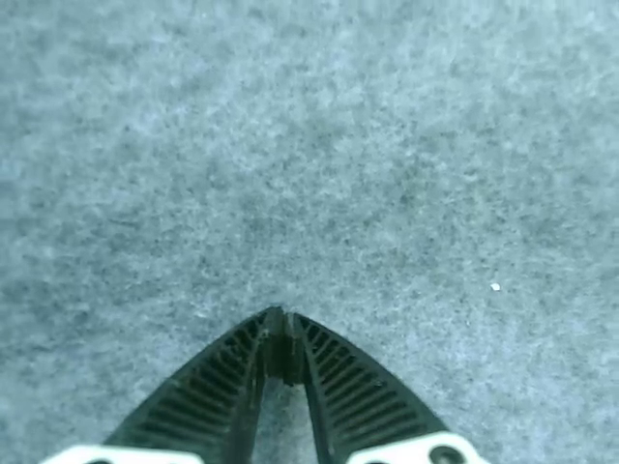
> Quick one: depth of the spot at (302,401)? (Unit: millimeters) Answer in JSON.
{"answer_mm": 131}
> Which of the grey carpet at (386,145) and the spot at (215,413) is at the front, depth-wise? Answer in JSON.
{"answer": "spot at (215,413)"}
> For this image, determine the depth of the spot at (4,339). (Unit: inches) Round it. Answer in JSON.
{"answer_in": 5}
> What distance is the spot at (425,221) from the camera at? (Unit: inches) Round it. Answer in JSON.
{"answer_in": 5}
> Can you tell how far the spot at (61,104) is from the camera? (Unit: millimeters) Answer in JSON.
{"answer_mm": 121}
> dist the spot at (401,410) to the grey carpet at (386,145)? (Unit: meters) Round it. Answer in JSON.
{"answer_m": 0.07}
